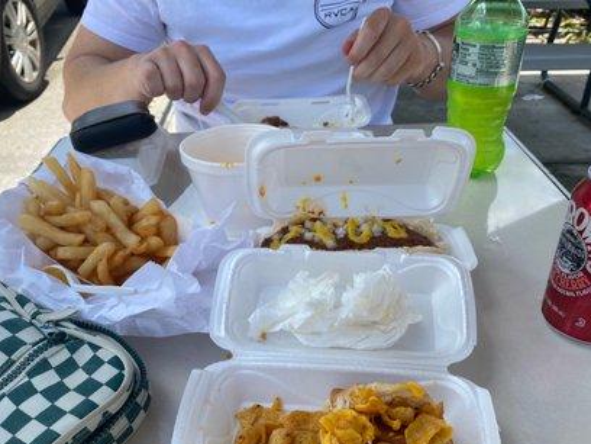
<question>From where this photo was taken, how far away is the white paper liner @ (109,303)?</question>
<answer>68.4 cm</answer>
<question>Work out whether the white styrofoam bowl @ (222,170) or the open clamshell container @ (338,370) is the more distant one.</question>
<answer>the white styrofoam bowl</answer>
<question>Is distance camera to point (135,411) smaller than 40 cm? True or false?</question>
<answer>false</answer>
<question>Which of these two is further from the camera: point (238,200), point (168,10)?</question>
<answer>point (168,10)</answer>
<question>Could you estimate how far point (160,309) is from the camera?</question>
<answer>67.8 cm</answer>
